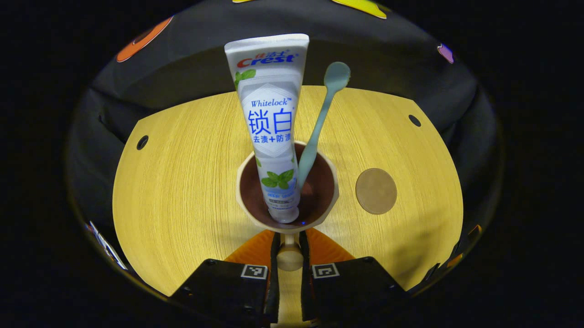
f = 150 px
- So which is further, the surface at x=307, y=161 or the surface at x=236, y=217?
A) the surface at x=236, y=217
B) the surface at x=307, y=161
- A)
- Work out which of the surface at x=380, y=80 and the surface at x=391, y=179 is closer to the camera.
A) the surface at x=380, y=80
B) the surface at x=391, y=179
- B)
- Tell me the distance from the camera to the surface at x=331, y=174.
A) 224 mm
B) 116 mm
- B)
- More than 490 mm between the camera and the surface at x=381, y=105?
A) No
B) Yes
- A)
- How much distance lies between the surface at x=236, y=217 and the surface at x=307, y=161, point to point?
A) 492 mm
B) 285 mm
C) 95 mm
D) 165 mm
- D)
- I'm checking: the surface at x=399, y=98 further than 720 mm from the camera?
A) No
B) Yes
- A)
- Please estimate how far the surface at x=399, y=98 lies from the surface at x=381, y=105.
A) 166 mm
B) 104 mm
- A)
